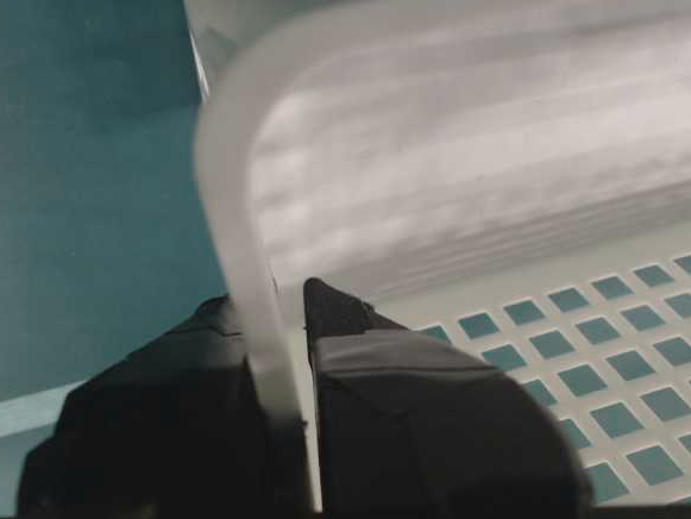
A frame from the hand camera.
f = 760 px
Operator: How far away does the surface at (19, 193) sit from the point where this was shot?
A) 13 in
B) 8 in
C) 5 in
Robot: B)
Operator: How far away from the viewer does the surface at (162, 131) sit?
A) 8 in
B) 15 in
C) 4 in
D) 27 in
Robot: A)
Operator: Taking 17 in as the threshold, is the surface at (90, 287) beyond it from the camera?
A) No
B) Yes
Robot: A)
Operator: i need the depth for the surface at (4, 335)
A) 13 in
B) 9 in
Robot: B)
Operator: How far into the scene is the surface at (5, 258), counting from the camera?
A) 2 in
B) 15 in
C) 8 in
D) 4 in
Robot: C)
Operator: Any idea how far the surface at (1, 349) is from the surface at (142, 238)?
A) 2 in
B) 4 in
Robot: A)
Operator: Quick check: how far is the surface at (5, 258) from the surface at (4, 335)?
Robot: 1 in.
